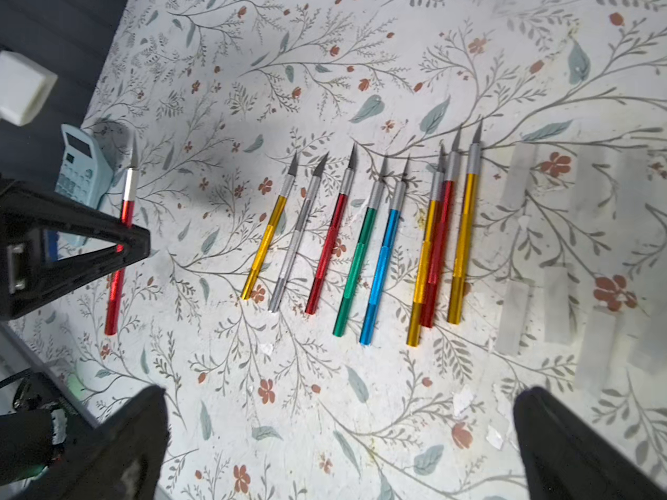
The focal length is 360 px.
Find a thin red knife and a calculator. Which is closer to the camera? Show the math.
Thin red knife: at (350, 166), depth ~ 29.8 cm
Calculator: at (83, 182), depth ~ 48.7 cm
Depths: 29.8 < 48.7
Closer to the camera: thin red knife
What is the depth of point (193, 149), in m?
0.42
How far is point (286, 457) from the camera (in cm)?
26.5
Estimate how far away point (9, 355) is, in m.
0.52
